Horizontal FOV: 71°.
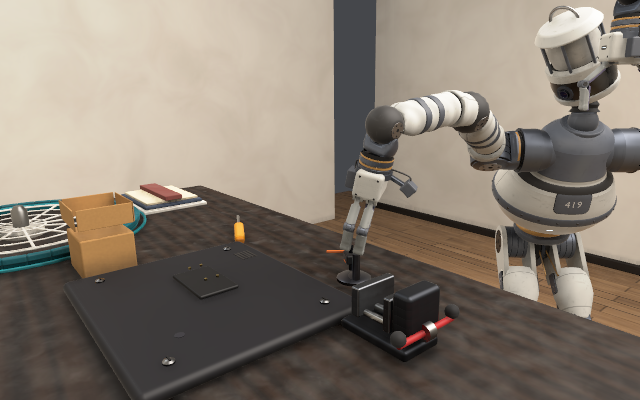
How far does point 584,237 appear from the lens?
298.9 centimetres

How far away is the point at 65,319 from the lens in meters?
0.794

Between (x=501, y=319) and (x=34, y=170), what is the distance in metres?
2.638

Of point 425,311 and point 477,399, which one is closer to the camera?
point 477,399

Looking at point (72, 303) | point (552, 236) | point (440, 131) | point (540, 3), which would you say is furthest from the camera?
point (440, 131)

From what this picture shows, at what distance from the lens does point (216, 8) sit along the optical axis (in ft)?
9.992

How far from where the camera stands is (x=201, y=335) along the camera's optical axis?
69.0 cm

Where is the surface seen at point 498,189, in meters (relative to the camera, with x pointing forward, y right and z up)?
(1.336, 0.529, 0.031)

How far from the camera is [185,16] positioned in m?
2.924

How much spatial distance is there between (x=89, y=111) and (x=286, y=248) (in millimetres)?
2095

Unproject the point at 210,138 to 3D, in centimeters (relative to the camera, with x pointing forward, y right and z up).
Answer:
(318.2, -77.3, 43.4)

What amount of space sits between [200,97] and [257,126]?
0.495 meters

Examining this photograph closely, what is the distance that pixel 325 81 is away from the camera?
3741mm

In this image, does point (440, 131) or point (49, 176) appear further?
point (440, 131)

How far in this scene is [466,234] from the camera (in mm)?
3588

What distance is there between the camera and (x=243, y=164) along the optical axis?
11.111ft

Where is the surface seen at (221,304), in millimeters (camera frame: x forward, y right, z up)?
(790, -173, -183)

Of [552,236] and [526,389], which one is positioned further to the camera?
[552,236]

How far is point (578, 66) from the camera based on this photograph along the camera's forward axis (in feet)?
3.487

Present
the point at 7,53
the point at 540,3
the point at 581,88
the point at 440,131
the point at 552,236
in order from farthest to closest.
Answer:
1. the point at 440,131
2. the point at 540,3
3. the point at 7,53
4. the point at 552,236
5. the point at 581,88

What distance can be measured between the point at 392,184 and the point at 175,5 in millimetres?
2376

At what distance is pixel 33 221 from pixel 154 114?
5.341ft

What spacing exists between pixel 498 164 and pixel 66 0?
8.206 ft
